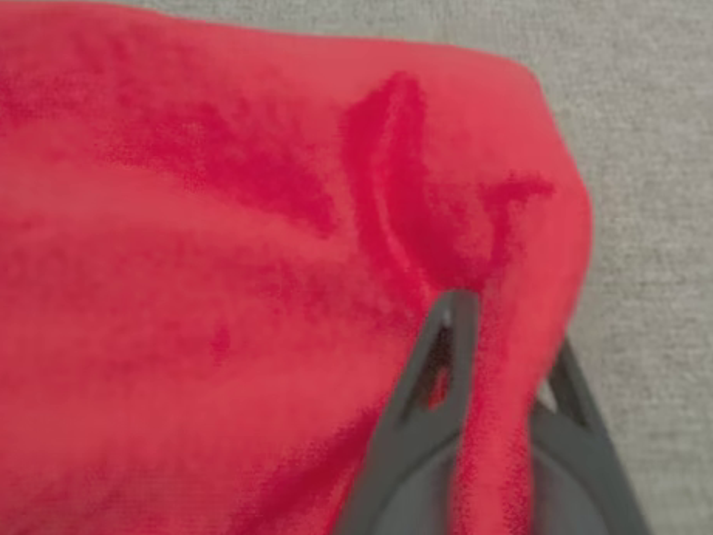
* **distance from camera to the surface at (166,337) (mm):** 114
* **measured depth of the surface at (637,447) (mm):** 115
* **depth reading for the surface at (667,116) (mm):** 164
* **the surface at (51,172) depth from viewpoint (mm):** 137
* **far object the surface at (610,532) vs the surface at (662,291):** surface at (662,291)
* **the surface at (276,272) z distance from camera (mm):** 119
